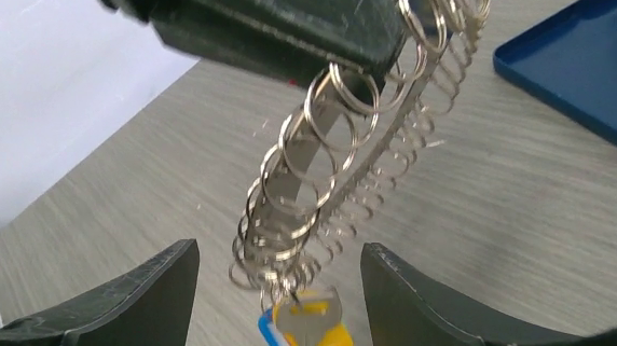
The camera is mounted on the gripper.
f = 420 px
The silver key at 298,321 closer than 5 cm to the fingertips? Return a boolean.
true
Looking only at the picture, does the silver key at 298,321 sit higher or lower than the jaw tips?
lower
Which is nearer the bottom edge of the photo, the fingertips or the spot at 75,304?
the spot at 75,304
